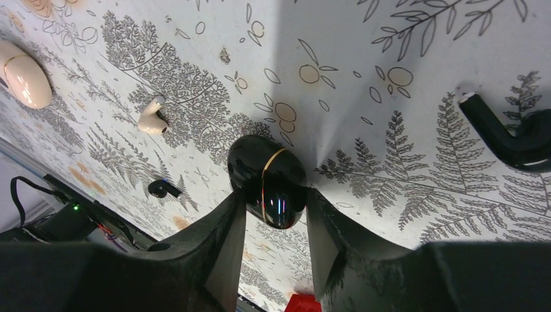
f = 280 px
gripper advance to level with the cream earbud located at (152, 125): 5.0 cm
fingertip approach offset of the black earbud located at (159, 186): 5.9 cm
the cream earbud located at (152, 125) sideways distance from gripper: 8.0 cm to the left
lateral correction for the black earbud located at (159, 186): left
